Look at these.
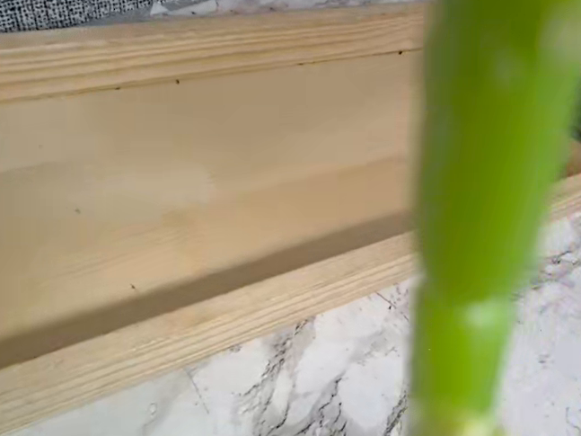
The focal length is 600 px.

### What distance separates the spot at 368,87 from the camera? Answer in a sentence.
Relative to the camera, the spot at 368,87 sits at a depth of 575mm.

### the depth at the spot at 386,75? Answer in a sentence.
Relative to the camera, the spot at 386,75 sits at a depth of 589mm.

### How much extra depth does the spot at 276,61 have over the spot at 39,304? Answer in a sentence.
The spot at 276,61 is farther from the camera than the spot at 39,304 by 147mm.

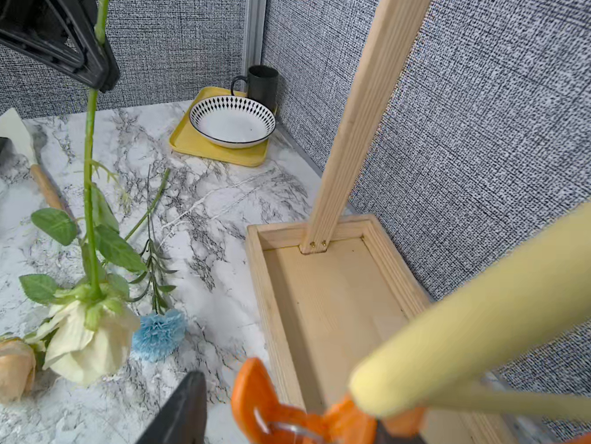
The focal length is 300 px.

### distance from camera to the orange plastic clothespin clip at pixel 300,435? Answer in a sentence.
Seen from the camera, the orange plastic clothespin clip at pixel 300,435 lies at a depth of 85mm.

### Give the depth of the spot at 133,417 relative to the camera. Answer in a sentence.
The distance between the lens and the spot at 133,417 is 324mm.

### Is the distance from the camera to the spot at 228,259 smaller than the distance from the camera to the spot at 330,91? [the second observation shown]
Yes.

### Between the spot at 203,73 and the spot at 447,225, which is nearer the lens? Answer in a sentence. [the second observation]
Comparing the spot at 447,225 with the spot at 203,73, the nearer to the camera is the spot at 447,225.

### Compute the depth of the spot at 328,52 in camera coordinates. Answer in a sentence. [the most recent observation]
From where the picture was taken, the spot at 328,52 is about 624mm away.

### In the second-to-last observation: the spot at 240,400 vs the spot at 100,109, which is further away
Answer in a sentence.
Between the spot at 240,400 and the spot at 100,109, the greater distance from the camera belongs to the spot at 100,109.

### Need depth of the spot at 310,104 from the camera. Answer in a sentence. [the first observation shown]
The camera sees the spot at 310,104 at a depth of 547mm.

